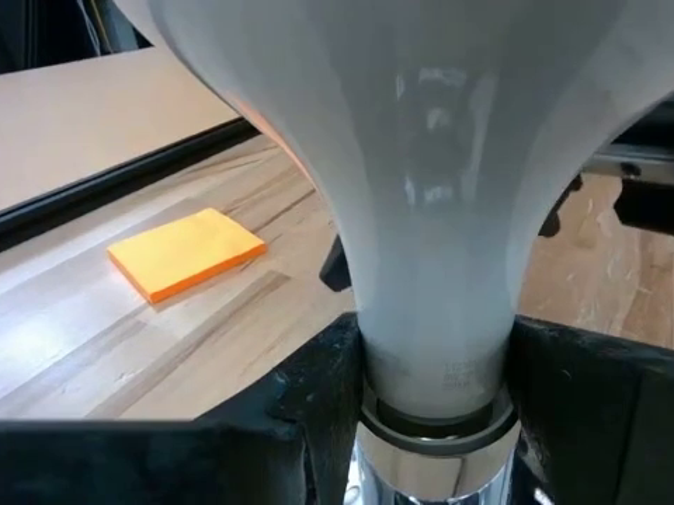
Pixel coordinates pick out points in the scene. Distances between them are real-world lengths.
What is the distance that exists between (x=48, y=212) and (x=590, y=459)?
15.87 inches

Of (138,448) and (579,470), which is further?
(579,470)

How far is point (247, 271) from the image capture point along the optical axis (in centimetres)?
28.7

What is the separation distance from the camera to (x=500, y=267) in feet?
0.25

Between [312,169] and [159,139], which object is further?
[159,139]

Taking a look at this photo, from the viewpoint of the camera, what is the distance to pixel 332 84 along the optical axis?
5.7 centimetres

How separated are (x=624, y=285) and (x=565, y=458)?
209 millimetres

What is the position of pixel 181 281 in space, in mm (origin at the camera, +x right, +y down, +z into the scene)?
(-91, 17, 276)

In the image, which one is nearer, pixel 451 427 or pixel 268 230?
pixel 451 427

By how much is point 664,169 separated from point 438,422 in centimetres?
10.3

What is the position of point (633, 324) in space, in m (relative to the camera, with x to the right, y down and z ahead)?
(0.151, 0.037, 0.217)

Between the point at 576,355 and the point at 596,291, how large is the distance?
200 mm

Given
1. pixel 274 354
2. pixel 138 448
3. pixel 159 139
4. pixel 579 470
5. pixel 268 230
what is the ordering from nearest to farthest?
pixel 138 448 → pixel 579 470 → pixel 274 354 → pixel 268 230 → pixel 159 139

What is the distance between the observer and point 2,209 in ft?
1.18

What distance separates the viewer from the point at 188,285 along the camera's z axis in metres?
0.28

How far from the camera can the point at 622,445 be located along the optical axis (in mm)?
59

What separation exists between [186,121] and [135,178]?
161mm

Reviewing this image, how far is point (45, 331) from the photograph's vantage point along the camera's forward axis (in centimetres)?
25.6

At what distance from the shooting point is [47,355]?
0.786 feet

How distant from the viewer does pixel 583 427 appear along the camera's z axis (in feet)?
0.23

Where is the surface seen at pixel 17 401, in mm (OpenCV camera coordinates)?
(-143, 67, 215)

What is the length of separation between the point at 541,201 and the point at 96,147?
520mm

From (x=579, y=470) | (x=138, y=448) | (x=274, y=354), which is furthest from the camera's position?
(x=274, y=354)
